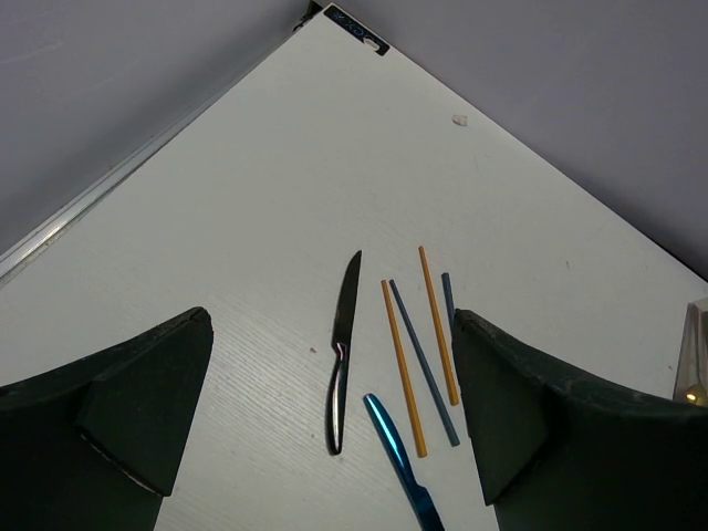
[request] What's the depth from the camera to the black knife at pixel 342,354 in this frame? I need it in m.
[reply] Roughly 0.44 metres
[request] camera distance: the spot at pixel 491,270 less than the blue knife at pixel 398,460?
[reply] No
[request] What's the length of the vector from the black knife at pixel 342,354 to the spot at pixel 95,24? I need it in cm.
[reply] Roughly 36 centimetres
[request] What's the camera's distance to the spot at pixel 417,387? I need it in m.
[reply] Roughly 0.45 metres
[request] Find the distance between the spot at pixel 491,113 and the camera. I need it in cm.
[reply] Roughly 68 centimetres
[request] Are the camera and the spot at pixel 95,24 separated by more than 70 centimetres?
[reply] No
